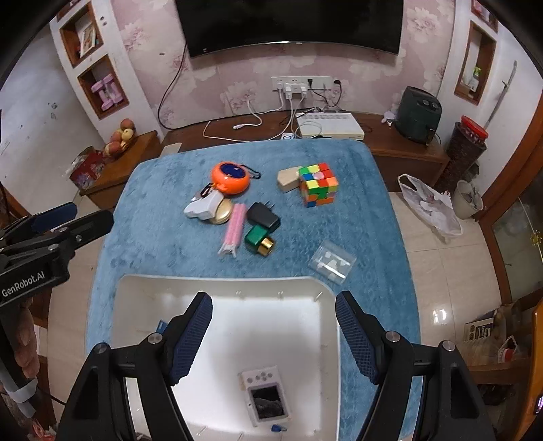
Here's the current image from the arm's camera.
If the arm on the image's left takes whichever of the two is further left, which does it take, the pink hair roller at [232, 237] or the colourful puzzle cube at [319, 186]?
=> The pink hair roller.
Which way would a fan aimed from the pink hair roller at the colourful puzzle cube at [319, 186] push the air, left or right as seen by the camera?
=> Right.
